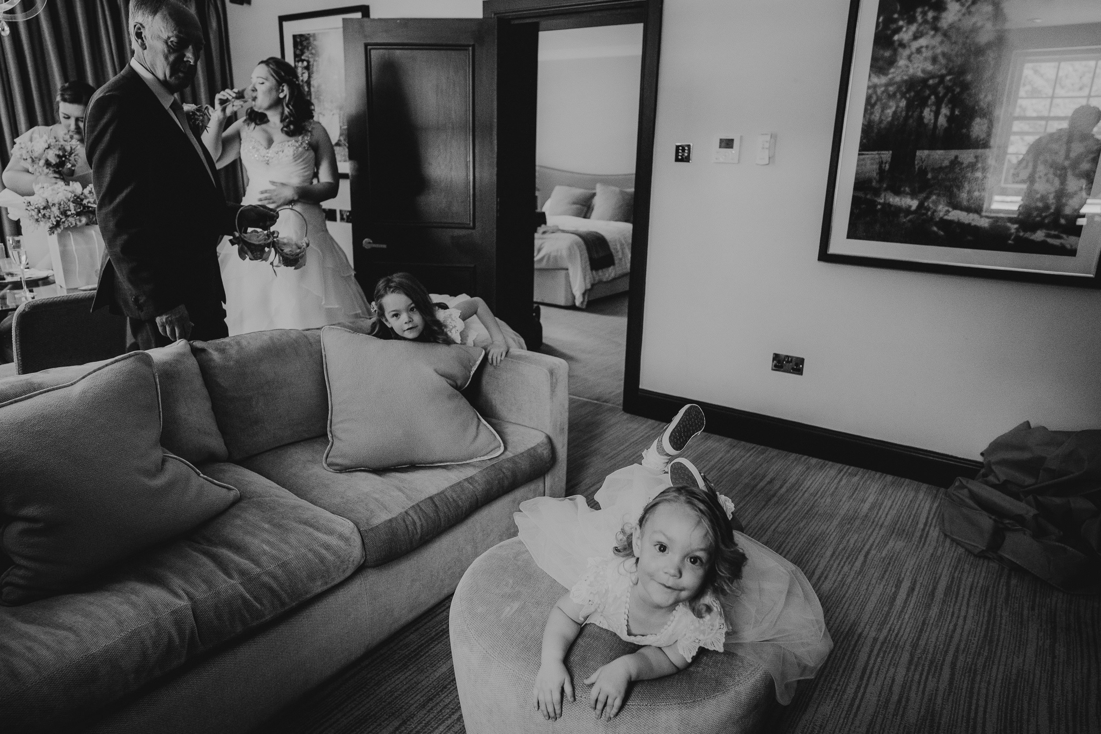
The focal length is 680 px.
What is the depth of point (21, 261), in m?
2.549
